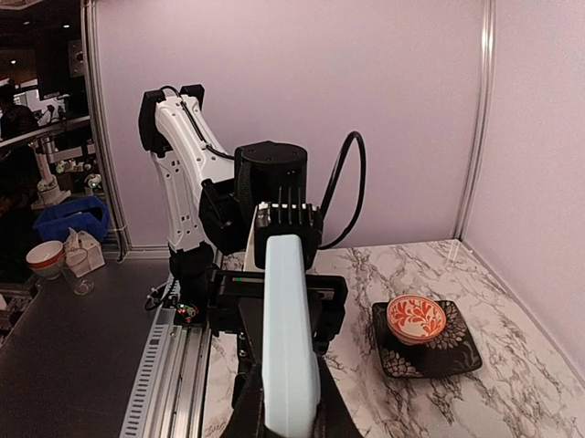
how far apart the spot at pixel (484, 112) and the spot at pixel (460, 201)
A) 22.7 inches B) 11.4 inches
B
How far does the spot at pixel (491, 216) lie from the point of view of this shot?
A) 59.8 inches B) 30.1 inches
B
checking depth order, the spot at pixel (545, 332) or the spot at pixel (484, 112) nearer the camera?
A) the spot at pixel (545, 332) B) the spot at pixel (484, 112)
A
